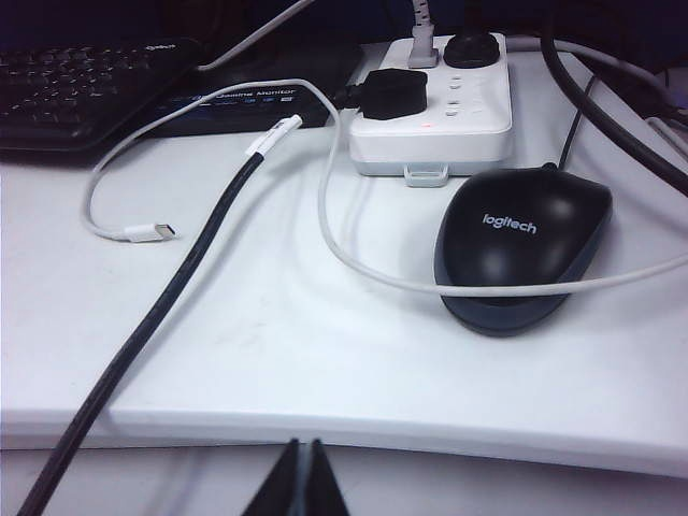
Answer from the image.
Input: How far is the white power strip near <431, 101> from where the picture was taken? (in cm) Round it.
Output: It's roughly 30 centimeters from the lens.
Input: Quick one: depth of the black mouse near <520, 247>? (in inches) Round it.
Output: The camera is 7 inches from the black mouse near <520, 247>.
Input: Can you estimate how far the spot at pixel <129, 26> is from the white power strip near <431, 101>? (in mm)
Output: 384 millimeters or so.
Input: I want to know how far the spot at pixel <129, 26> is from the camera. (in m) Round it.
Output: Maybe 0.51 meters.
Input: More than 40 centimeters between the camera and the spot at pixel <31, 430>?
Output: No.
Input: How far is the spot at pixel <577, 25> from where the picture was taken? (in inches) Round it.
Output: I'd say 20 inches.
